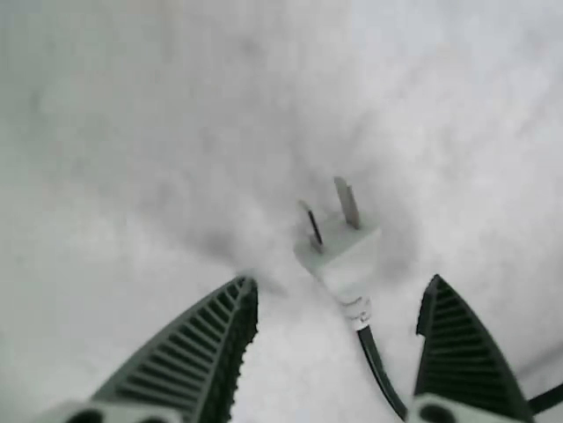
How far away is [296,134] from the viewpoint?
0.391ft

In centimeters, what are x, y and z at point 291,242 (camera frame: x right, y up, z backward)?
(0.6, -1.2, -13.7)

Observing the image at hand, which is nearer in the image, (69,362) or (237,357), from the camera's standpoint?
(237,357)

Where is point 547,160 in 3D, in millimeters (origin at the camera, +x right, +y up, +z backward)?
(81, 14, -118)

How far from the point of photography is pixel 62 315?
158mm

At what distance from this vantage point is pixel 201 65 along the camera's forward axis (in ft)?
0.364

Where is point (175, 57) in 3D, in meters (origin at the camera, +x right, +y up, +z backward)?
(-0.027, 0.041, -0.110)

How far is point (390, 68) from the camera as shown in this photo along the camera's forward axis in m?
0.109

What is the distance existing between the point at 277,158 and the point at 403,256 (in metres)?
0.056

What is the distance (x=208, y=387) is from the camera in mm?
86

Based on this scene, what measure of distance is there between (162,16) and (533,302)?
0.153 meters

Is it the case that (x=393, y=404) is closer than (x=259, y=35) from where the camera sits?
No

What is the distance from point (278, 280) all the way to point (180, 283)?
36mm

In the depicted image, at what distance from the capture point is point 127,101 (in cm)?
11.7

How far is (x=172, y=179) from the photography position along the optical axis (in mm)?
128

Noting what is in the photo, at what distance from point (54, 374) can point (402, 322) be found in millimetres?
147

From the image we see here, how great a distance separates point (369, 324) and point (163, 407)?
0.092 m

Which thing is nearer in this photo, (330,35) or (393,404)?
(330,35)

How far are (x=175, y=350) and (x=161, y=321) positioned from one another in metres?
0.068

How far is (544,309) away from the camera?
0.144 metres

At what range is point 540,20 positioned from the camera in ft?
0.333
